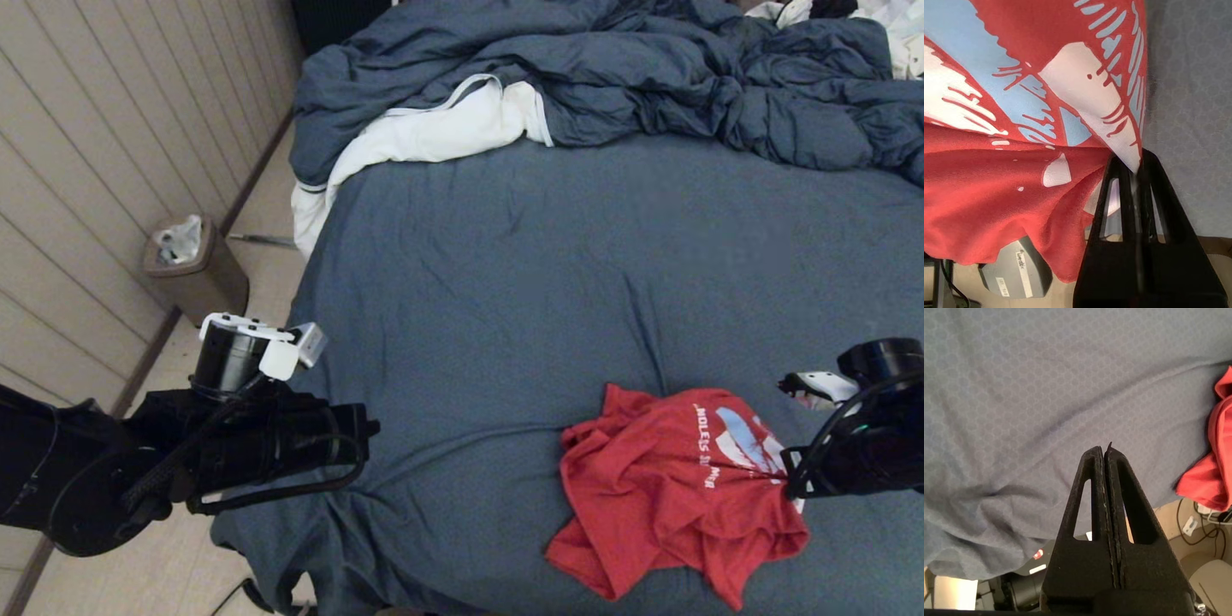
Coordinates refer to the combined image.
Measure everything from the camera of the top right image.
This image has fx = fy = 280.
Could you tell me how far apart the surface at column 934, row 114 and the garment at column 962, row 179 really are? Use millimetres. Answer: 31 millimetres
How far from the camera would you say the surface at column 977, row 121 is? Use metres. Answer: 0.120 metres
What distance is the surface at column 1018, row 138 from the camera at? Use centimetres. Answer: 12.4 centimetres
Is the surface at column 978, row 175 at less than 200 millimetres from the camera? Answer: yes
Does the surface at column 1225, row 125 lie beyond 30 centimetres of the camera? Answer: no
